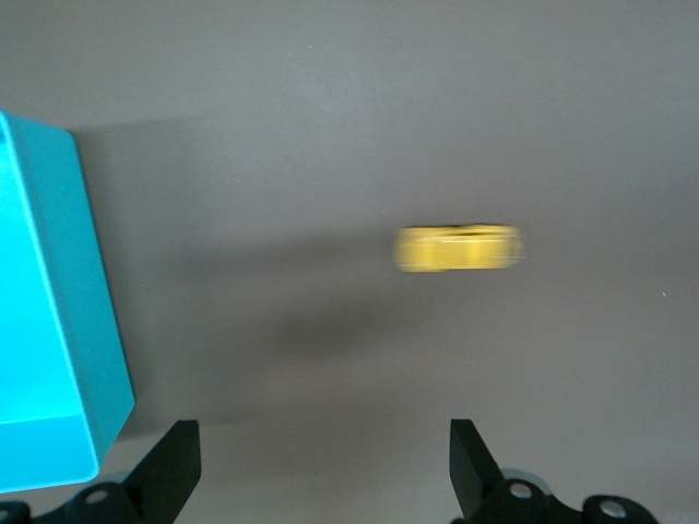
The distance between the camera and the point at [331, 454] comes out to 50.6 cm.
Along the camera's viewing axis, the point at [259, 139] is 41.4 cm out.
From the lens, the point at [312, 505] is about 52.3 cm away.
